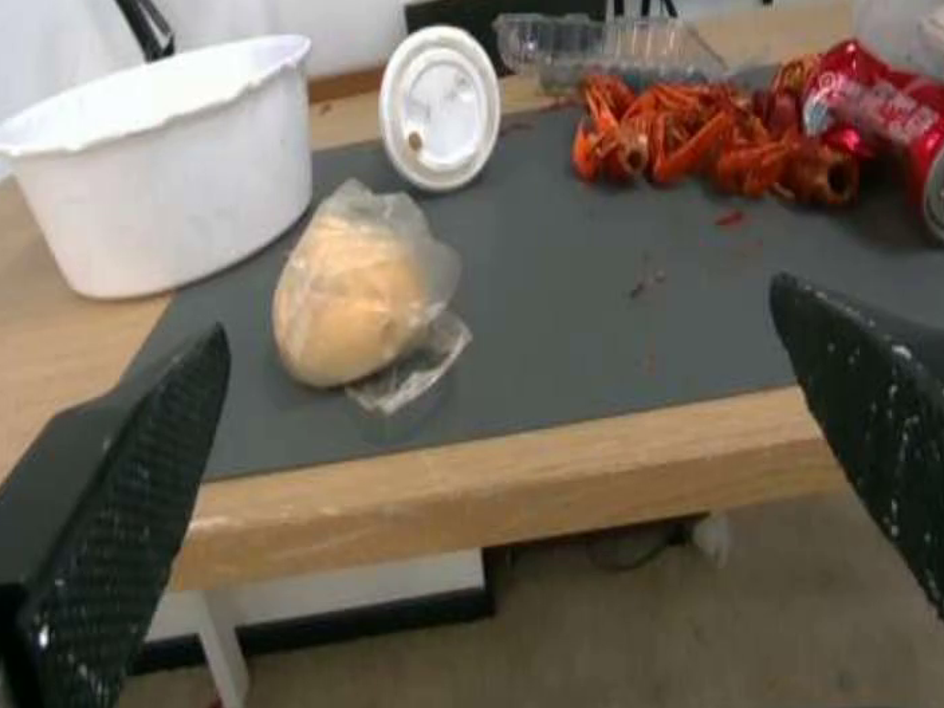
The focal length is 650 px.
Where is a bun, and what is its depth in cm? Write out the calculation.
Position in the image: (356, 302)
Endpoints: (282, 275), (413, 340)
Size in the image = sqrt((413 - 282)^2 + (340 - 275)^2) = 146 px
True size: about 6.6 cm
Distance from the camera = focal length * true size / size in the image = 650 * 6.6 / 146 = 29.4 cm
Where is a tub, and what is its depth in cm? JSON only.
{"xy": [160, 162], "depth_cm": 39.7}
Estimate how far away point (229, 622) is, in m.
1.187
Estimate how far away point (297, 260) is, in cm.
31.1
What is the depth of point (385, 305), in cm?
30.2
